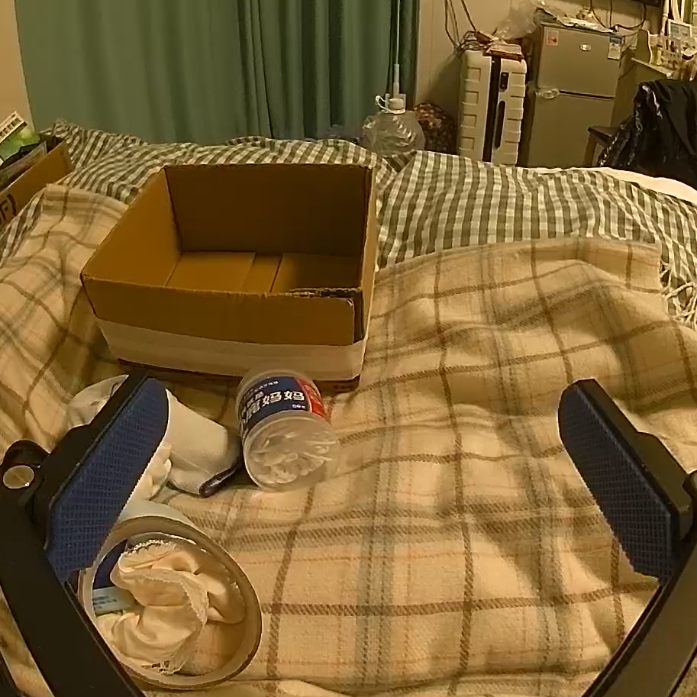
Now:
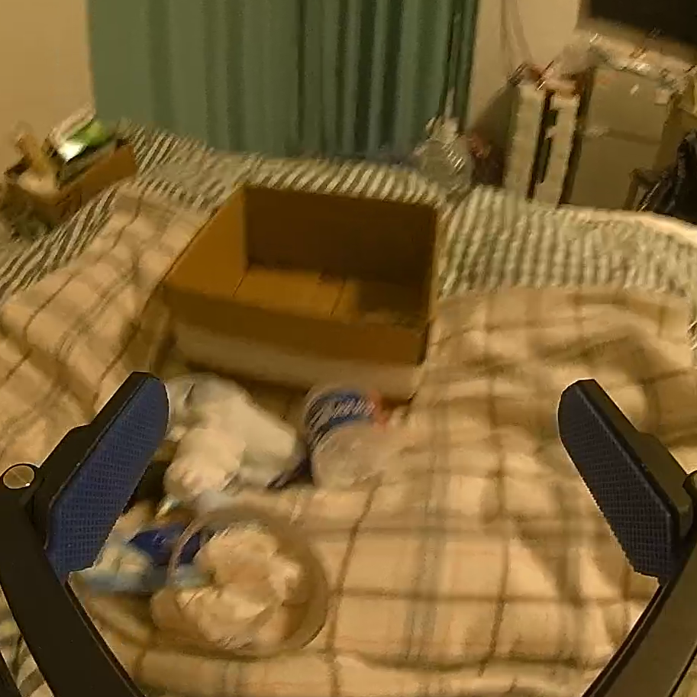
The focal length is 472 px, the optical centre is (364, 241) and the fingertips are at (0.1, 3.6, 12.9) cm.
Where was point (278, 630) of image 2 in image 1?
[213, 654]
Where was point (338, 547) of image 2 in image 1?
[276, 556]
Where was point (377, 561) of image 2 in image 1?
[320, 570]
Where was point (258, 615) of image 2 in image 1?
[184, 641]
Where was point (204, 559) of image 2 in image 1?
[119, 579]
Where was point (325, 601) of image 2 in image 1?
[258, 621]
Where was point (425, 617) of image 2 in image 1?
[379, 631]
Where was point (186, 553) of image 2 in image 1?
[103, 572]
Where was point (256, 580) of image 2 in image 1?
[176, 601]
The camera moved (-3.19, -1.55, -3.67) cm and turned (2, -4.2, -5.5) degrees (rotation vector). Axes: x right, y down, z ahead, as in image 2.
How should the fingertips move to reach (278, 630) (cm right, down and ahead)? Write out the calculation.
Match in image 1: (213, 654)
Lens distortion: too large to triangulate
Depth: about 18.2 cm
Right of the camera: about -4.6 cm
Down from the camera: about 20.4 cm
From the fingertips = (right, down, depth) - fingertips = (-4.6, 20.4, 18.2) - (0.1, 3.6, 12.9) = (-4.7, 16.8, 5.3) cm
Between the fingers? no
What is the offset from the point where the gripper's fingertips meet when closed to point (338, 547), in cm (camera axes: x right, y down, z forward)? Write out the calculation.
Match in image 1: (276, 556)
Lens distortion: too large to triangulate
Depth: about 23.3 cm
Right of the camera: about -1.5 cm
Down from the camera: about 17.9 cm
From the fingertips = (right, down, depth) - fingertips = (-1.5, 17.9, 23.3) - (0.1, 3.6, 12.9) = (-1.6, 14.3, 10.4) cm
Between the fingers? no
